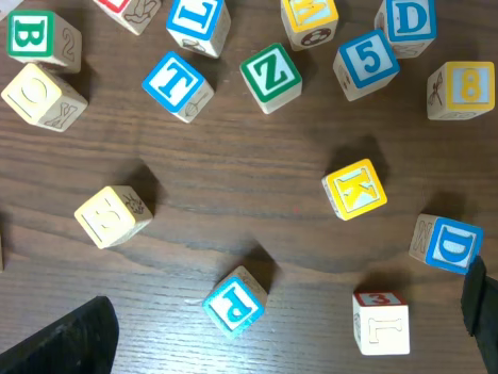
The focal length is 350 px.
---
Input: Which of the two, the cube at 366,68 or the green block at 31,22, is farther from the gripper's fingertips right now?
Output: the green block
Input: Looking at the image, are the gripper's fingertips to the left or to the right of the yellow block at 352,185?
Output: left
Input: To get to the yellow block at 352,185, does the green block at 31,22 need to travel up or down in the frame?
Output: down
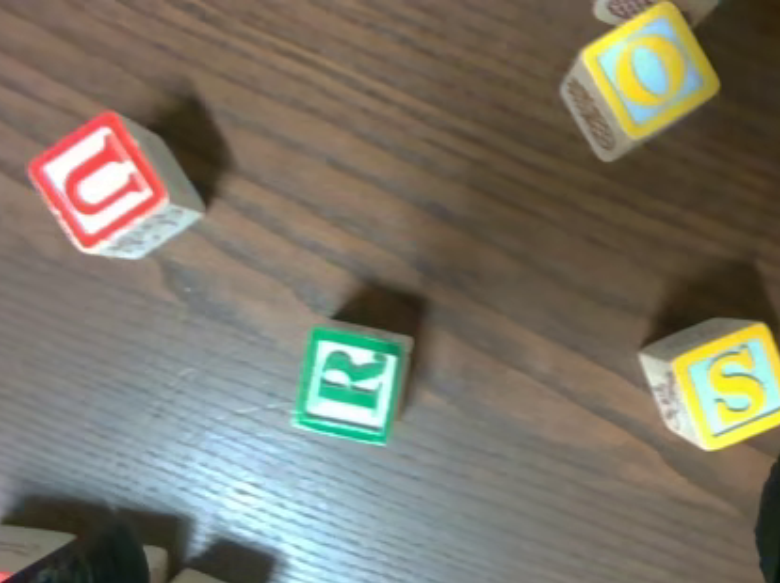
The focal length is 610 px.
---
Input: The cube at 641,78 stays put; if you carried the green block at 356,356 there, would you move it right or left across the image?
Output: right
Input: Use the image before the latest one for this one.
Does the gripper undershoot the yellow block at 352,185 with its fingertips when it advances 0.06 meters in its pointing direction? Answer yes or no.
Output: yes
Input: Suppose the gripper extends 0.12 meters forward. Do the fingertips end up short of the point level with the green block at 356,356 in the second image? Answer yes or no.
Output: no
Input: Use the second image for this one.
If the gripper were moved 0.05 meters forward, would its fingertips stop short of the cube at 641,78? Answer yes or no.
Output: yes
